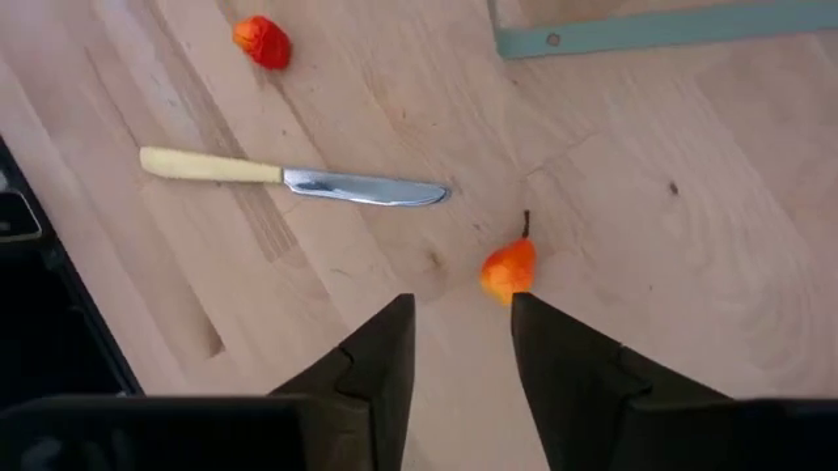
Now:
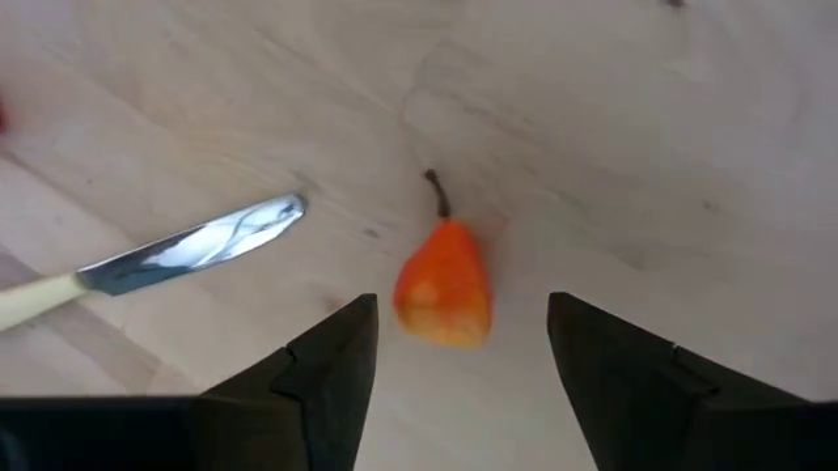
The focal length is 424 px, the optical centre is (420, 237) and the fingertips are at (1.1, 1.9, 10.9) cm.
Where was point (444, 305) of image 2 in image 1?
[512, 278]
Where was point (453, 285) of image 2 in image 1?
[520, 271]
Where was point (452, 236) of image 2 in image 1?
[525, 248]
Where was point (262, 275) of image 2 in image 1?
[400, 222]
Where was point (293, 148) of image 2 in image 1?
[457, 164]
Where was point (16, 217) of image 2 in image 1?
[255, 118]
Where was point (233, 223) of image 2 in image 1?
[397, 186]
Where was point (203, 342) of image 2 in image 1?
[336, 245]
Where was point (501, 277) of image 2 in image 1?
[540, 279]
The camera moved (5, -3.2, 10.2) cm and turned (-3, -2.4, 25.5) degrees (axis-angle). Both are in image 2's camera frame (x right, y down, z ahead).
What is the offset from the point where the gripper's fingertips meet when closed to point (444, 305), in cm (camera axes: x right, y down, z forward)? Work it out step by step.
Same point in image 1: (512, 278)
Lens distortion: small
Without the rotation = (512, 278) rotated by (3, 2.4, -25.5) degrees = (534, 209)
Parallax in y = 209 - 305 = -96 px
Pixels from centre = 209 - 237 = -28 px
Depth = (focal length * move down - pixels from centre * move ahead) / parallax = (424 * (-3.2) - (-28) * 10.2) / (-96) = (-1356.8 - (-285.6)) / (-96) = -1071.2 / (-96) = 11.2 cm
Right of the camera = (x - centre x) * depth / focal length = (444 - 420) * 11.2 / 424 = 0.6 cm
Down from the camera = (y - centre y) * depth / focal length = (305 - 237) * 11.2 / 424 = 1.8 cm
Offset = (right, down, depth) - fingertips = (0.6, 1.8, 11.2) - (1.1, 1.9, 10.9) = (-0.5, -0.1, 0.3) cm
Between the fingers? yes
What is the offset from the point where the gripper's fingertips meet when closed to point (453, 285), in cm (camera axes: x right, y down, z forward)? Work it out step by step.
Same point in image 1: (520, 271)
Lens distortion: small
Without the rotation = (520, 271) rotated by (3, 2.4, -25.5) degrees = (538, 199)
Parallax in y = 199 - 285 = -86 px
Pixels from centre = 199 - 237 = -38 px
Depth = (focal length * move down - pixels from centre * move ahead) / parallax = (424 * (-3.2) - (-38) * 10.2) / (-86) = (-1356.8 - (-387.6)) / (-86) = -969.2 / (-86) = 11.3 cm
Right of the camera = (x - centre x) * depth / focal length = (453 - 420) * 11.3 / 424 = 0.9 cm
Down from the camera = (y - centre y) * depth / focal length = (285 - 237) * 11.3 / 424 = 1.3 cm
Offset = (right, down, depth) - fingertips = (0.9, 1.3, 11.3) - (1.1, 1.9, 10.9) = (-0.2, -0.6, 0.4) cm
Between the fingers? maybe
